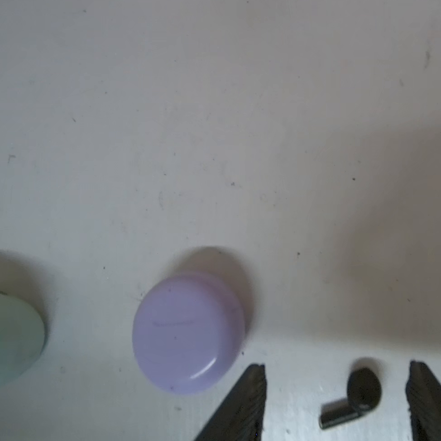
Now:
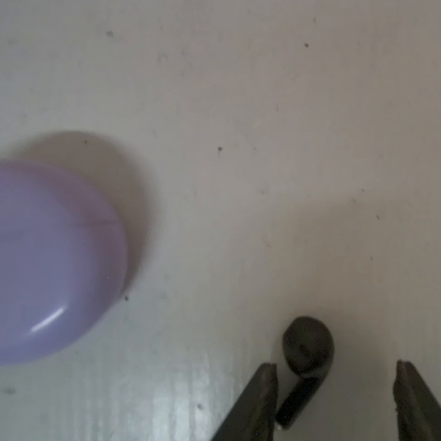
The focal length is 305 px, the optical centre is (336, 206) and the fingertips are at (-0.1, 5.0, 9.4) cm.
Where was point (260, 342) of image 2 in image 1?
[326, 388]
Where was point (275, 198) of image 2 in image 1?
[334, 287]
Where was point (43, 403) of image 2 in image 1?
[196, 418]
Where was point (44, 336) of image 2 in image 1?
[204, 377]
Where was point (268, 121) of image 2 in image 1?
[328, 232]
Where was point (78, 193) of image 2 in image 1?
[220, 292]
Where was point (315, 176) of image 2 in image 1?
[361, 269]
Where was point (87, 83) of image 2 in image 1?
[219, 216]
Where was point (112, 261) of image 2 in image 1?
[238, 332]
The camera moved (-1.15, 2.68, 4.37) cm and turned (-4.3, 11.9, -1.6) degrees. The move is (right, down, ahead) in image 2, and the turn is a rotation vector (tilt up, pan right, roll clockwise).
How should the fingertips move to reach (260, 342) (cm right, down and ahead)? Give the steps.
In image 1: (326, 388)
Lens distortion: small, but non-square pixels can throw off triangulation
Depth ≈ 9.8 cm
Right of the camera ≈ -2.5 cm
Down from the camera ≈ 4.1 cm
Offset = (right, down, depth) - fingertips = (-2.5, 4.1, 9.8) - (-0.1, 5.0, 9.4) = (-2.4, -0.9, 0.4) cm
Would closing now pinch that exact spot? maybe
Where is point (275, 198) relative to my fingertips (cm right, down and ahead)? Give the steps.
In image 1: (334, 287)
Lens distortion: small, but non-square pixels can throw off triangulation
Depth ≈ 9.9 cm
Right of the camera = (x - centre x) * depth / focal length = (275 - 336) * 9.9 / 305 = -2.0 cm
Down from the camera = (y - centre y) * depth / focal length = (198 - 206) * 9.9 / 305 = -0.3 cm
Offset = (right, down, depth) - fingertips = (-2.0, -0.3, 9.9) - (-0.1, 5.0, 9.4) = (-1.9, -5.3, 0.5) cm
Would closing now pinch that exact spot? no
